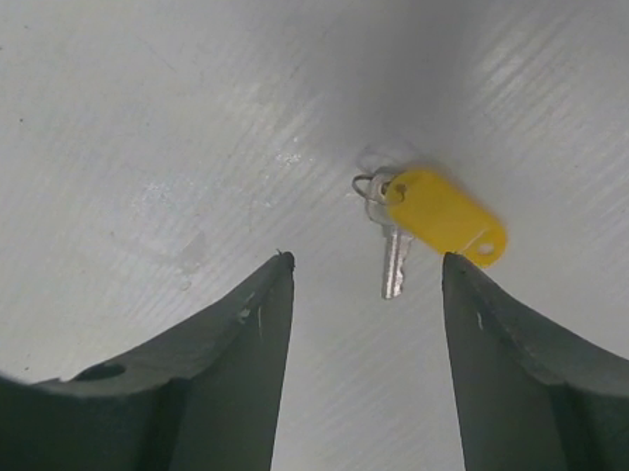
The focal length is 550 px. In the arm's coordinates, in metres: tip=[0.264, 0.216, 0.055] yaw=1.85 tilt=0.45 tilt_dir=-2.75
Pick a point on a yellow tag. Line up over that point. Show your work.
Yellow tag: pixel (424, 203)
Spot straight below the gripper: (375, 196)
Error right in the image ≈ 0.016 m
Error up in the image ≈ -0.001 m
Image right, in the arm's axes = (cos(yaw), sin(yaw)) = (cos(1.85), sin(1.85)) = (-0.276, 0.961)
Image up, in the arm's axes = (-sin(yaw), cos(yaw)) = (-0.961, -0.276)
Move = error right × image right + error up × image up = 0.016 × (-0.276, 0.961) + (-0.001) × (-0.961, -0.276) = (-0.003, 0.016) m
Goal = tip + move = (0.264, 0.216) + (-0.003, 0.016) = (0.261, 0.232) m
Distance to move = √((-0.003)² + 0.016²) = 0.016 m
Lined up before moving (within 0.02 m)? 0.016 < 0.02, so yes
